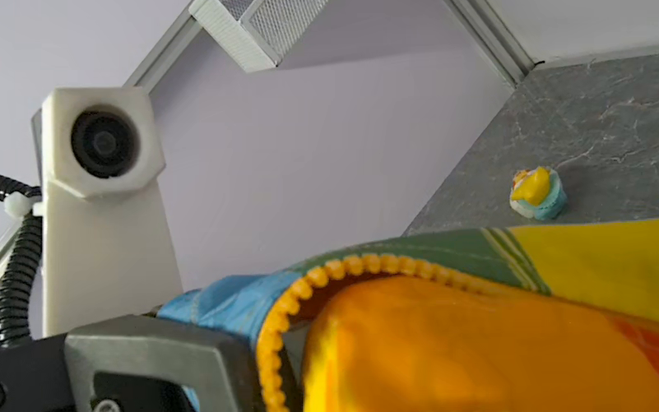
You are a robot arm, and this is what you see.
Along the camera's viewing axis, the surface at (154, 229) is 0.17 m out.
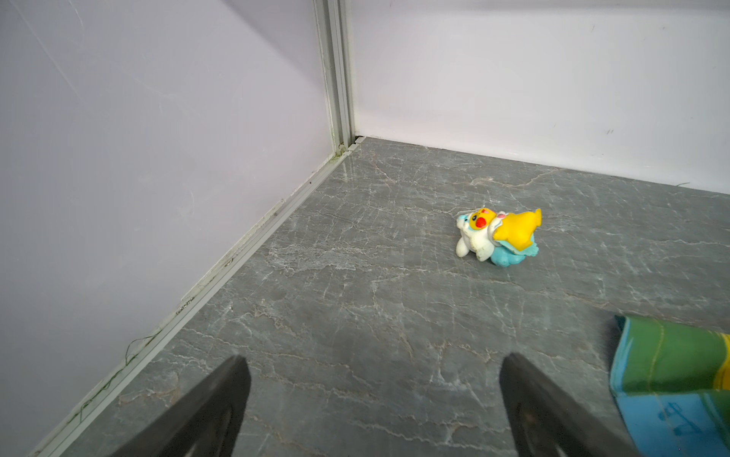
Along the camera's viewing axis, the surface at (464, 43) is 0.35 m out.
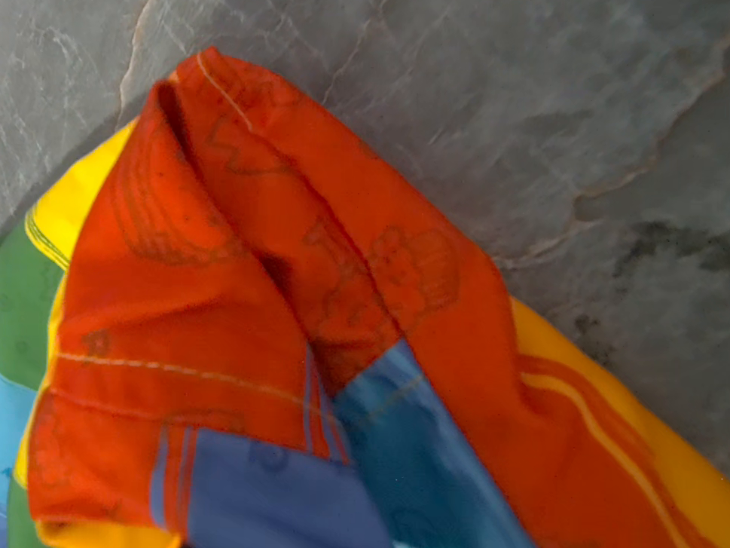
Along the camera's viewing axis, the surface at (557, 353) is 0.10 m out.
